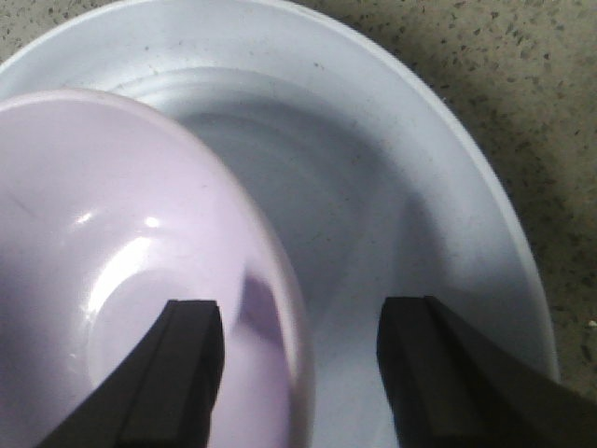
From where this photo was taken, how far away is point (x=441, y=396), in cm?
~7.7 cm
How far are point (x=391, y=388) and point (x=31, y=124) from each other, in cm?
~11.0 cm
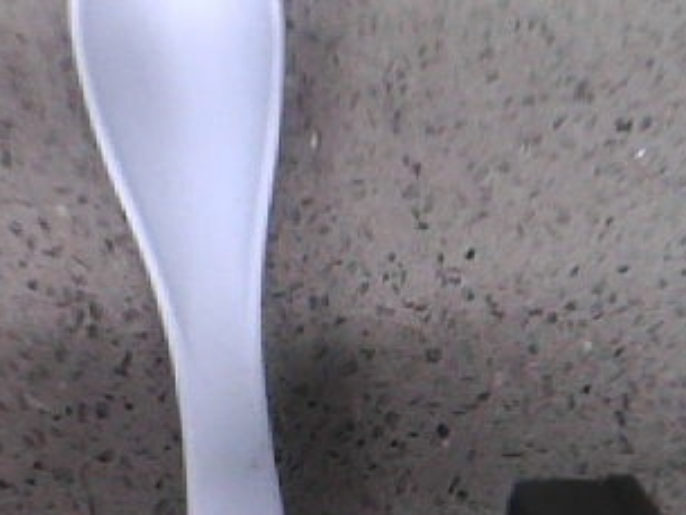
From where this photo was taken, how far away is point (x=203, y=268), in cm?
~19.5 cm
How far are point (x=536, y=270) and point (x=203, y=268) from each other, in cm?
~6.8 cm
